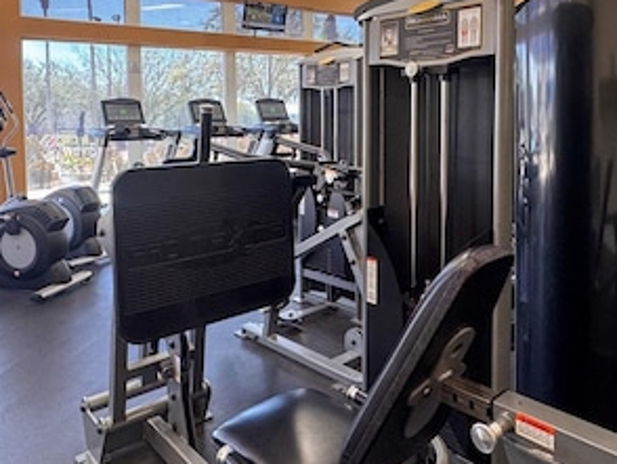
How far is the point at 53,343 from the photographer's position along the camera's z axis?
3.37 metres

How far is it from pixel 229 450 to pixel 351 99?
2594 mm

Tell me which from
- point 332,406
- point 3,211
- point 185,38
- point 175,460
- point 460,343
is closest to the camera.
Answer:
point 460,343

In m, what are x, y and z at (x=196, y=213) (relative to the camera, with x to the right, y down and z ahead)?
(-0.36, -0.08, 1.82)

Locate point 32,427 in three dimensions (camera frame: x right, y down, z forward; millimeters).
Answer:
(-1160, 785, 2553)

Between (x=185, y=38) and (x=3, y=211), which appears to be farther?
(x=185, y=38)

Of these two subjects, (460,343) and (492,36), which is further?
(492,36)

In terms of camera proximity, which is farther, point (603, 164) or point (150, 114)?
point (150, 114)

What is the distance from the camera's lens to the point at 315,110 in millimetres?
4010

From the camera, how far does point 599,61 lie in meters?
1.68

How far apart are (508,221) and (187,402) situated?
53.1 inches

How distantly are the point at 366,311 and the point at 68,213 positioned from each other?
10.4ft

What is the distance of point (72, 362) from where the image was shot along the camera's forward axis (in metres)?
3.15

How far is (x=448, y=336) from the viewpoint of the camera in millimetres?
1103

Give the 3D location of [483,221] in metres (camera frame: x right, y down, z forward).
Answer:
(0.62, -0.05, 1.93)

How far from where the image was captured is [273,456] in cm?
155

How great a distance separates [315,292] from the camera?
3.97 metres

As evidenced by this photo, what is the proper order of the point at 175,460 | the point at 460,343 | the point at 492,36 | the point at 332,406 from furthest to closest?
the point at 175,460 > the point at 332,406 > the point at 492,36 > the point at 460,343

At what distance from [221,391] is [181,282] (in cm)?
117

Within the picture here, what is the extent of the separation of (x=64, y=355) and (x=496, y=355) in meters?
2.50

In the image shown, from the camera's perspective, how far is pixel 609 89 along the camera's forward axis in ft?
5.52

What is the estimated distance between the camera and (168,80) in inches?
299

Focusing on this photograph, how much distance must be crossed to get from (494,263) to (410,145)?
1.06 m
